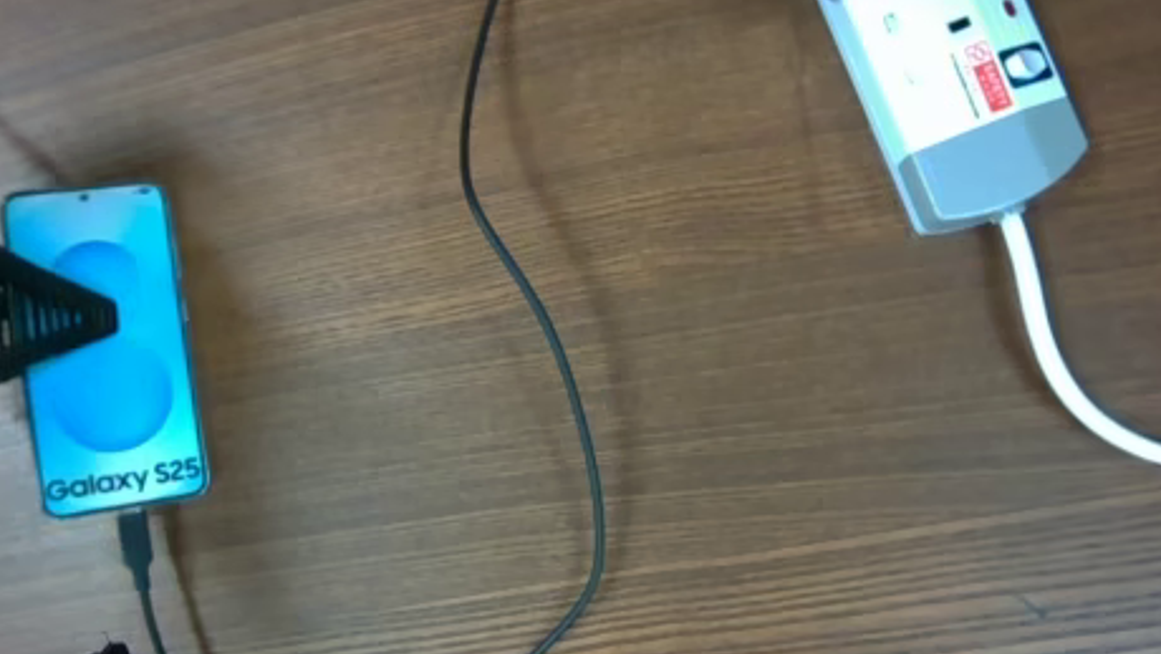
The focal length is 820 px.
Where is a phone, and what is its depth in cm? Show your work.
Location: (117, 425)
Edge pixels: (82, 189), (128, 506)
Apparent size = √((128 - 82)² + (506 - 189)²) = 320 px
Real size ≈ 14.2 cm
Distance = focal length × real size / apparent size = 820 × 14.2 / 320 = 36.4 cm
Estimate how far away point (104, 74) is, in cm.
38.8
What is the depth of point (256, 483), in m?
0.366
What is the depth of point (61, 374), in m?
0.350
